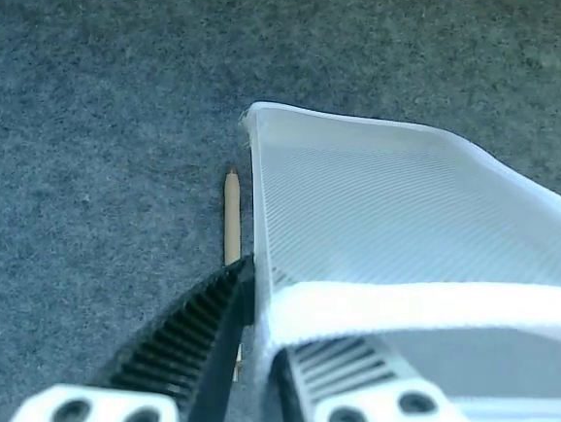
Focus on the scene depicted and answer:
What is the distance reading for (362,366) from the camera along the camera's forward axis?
0.287 ft

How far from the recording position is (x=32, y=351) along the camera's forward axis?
0.30 metres

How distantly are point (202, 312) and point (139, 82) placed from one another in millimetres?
266

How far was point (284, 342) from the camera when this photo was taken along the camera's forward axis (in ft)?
0.31

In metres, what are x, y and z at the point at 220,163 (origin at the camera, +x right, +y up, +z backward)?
(-0.044, 0.035, -0.320)

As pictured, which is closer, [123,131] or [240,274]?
[240,274]

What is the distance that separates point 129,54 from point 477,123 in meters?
0.26

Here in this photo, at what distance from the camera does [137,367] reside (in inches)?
3.33

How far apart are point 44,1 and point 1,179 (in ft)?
0.46

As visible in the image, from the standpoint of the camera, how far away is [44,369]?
0.30m

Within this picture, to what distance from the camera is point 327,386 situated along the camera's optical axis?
8.3 cm

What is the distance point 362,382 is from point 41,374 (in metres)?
0.29

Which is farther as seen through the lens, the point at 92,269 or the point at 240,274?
the point at 92,269

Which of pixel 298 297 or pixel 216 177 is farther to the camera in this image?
pixel 216 177

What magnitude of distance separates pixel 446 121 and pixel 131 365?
301 millimetres

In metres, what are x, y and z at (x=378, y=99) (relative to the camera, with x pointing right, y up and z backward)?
(0.073, 0.083, -0.328)

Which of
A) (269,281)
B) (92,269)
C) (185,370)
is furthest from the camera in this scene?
(92,269)

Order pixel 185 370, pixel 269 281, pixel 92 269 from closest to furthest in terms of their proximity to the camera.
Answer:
pixel 185 370 < pixel 269 281 < pixel 92 269

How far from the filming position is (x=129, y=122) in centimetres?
32.2

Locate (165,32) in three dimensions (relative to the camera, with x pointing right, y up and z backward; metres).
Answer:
(-0.088, 0.136, -0.331)

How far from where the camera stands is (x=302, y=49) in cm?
33.1

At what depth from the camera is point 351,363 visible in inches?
3.48

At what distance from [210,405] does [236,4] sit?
31.6 centimetres
